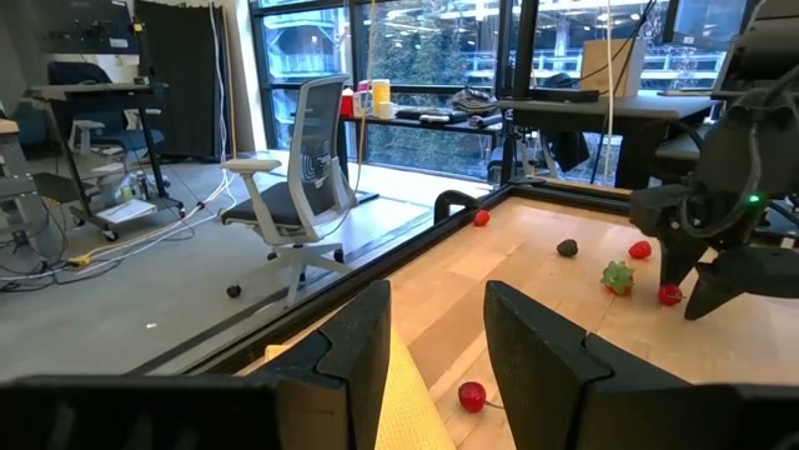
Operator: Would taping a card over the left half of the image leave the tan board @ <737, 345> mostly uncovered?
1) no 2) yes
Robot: 2) yes
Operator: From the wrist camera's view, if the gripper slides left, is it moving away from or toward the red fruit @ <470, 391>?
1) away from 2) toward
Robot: 1) away from
